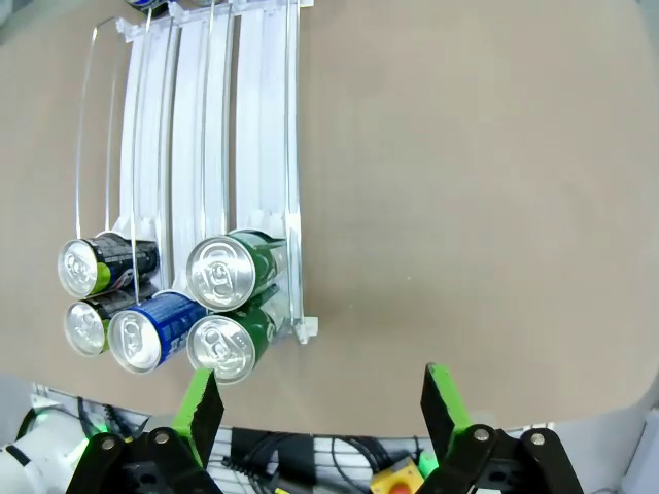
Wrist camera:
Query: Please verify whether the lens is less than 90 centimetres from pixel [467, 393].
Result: Yes.
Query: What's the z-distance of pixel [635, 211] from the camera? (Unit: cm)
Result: 33.9 centimetres.
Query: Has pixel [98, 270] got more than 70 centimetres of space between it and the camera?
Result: No.
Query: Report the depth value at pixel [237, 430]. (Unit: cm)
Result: 54.9 centimetres.
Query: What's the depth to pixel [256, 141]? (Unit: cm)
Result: 36.8 centimetres.
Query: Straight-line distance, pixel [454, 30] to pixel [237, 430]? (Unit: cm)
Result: 63.5 centimetres.
